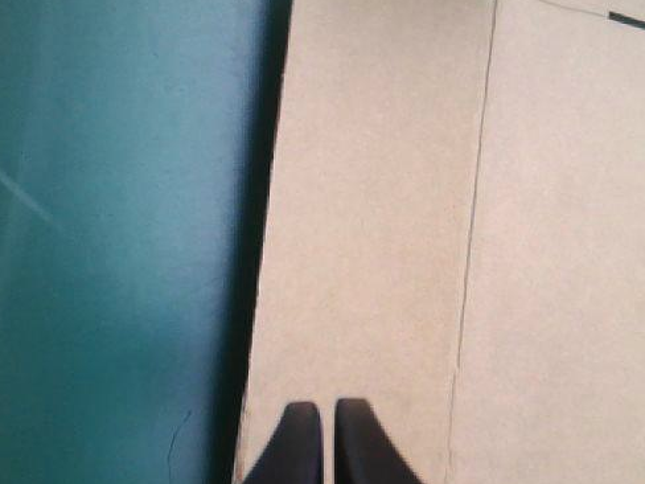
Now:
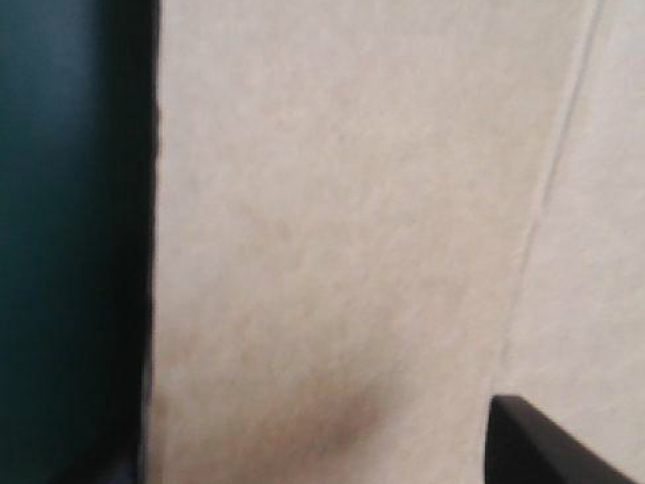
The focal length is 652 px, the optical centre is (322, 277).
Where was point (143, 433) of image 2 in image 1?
on the gripper
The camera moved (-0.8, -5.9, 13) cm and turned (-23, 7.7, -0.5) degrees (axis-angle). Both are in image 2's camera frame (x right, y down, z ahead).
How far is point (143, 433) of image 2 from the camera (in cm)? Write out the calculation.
In image 1: it moves with the camera, so can't triangulate
Depth: about 10.3 cm
